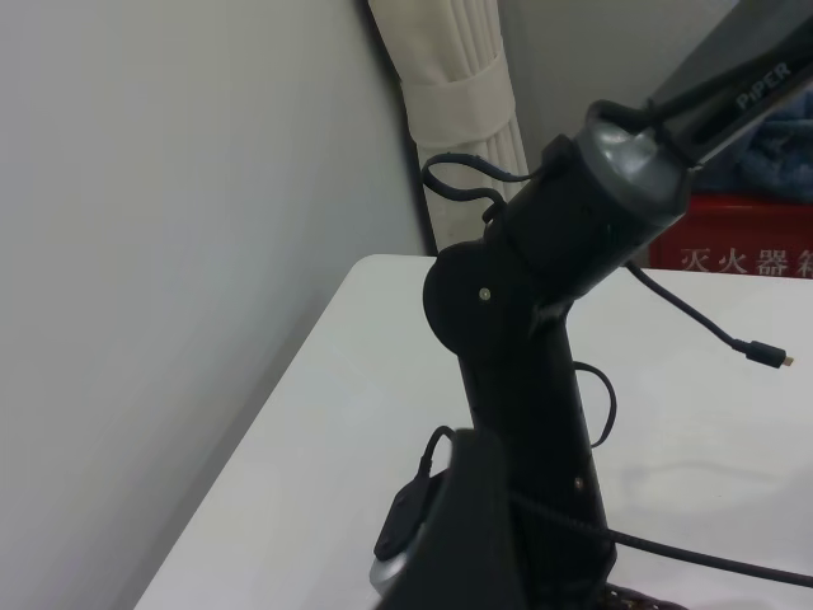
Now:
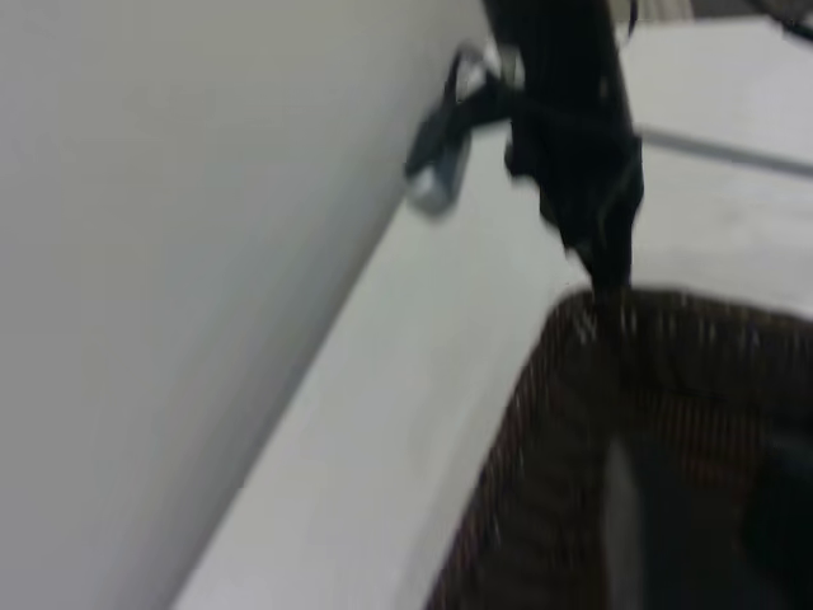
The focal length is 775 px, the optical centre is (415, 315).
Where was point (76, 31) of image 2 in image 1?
out of view
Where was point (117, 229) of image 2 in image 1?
out of view
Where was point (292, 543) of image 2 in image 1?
out of view
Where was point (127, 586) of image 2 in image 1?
out of view
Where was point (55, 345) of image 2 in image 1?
out of view
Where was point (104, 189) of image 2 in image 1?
out of view
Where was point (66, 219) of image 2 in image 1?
out of view
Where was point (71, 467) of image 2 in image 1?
out of view
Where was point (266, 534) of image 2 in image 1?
out of view
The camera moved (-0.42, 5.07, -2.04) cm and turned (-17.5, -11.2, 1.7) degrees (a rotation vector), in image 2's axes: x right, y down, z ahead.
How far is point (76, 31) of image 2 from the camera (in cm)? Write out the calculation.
Match in image 1: out of view, so can't triangulate
Estimated depth ≈ 55.3 cm
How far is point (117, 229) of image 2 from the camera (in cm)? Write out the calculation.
Match in image 1: out of view, so can't triangulate
Estimated depth ≈ 61.6 cm
